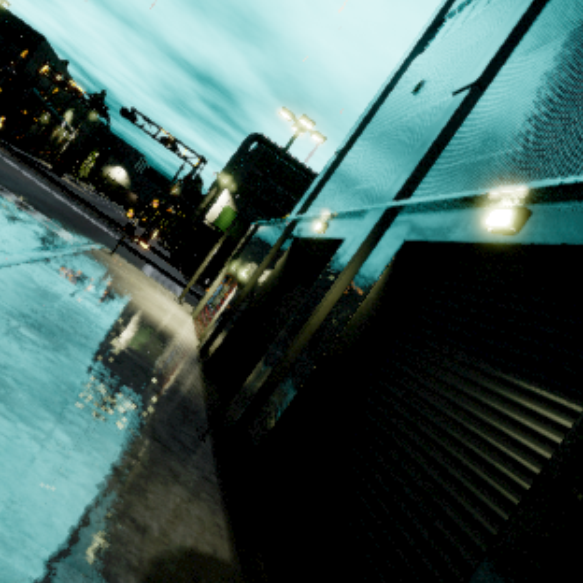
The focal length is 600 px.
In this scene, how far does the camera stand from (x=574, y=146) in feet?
21.3

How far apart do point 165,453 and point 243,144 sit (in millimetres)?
55261

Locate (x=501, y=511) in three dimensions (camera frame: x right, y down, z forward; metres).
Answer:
(1.51, 1.60, 4.80)

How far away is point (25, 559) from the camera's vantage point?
4.17m

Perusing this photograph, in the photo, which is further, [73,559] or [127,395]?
[127,395]

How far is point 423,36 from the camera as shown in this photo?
18.1 m

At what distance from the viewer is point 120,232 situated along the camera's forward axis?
49161mm

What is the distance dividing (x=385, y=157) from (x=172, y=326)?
9306 mm

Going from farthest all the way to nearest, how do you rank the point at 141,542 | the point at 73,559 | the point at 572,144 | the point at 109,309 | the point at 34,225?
the point at 34,225, the point at 109,309, the point at 572,144, the point at 141,542, the point at 73,559

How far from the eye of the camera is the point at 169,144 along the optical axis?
4795 centimetres

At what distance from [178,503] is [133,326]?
841cm

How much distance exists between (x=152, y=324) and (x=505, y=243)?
40.1ft

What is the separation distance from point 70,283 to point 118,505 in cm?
945

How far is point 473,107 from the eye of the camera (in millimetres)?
10183

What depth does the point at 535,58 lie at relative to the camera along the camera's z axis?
910cm

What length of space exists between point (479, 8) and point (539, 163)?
10.3m

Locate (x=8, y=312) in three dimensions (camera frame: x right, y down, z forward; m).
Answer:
(-4.42, 0.33, 8.82)

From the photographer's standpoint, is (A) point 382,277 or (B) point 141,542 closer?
(B) point 141,542

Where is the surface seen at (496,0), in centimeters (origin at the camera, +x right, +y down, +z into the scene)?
(445, -649, 1357)

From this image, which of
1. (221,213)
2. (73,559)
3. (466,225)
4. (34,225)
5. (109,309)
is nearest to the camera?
(73,559)

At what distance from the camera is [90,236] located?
102 feet

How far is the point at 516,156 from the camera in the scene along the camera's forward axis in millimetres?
7554

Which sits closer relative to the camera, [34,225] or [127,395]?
[127,395]
